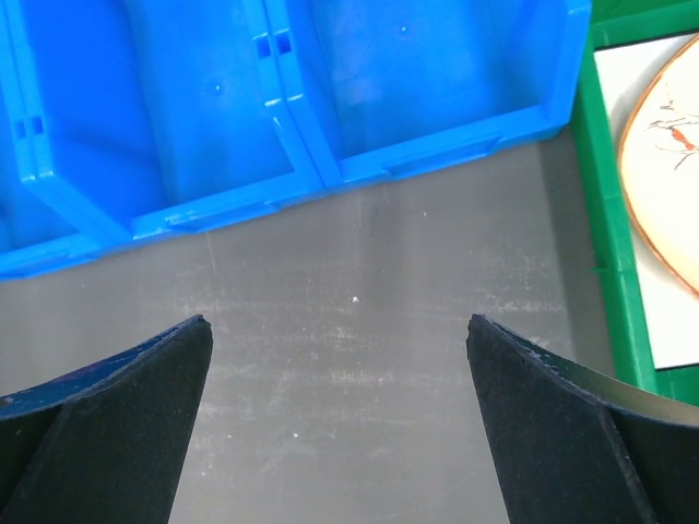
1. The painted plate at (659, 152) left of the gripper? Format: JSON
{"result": false}
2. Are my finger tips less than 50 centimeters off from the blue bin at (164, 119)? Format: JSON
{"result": true}
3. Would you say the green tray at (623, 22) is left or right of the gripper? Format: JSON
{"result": "right"}
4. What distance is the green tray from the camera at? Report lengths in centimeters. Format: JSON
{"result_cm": 29.1}
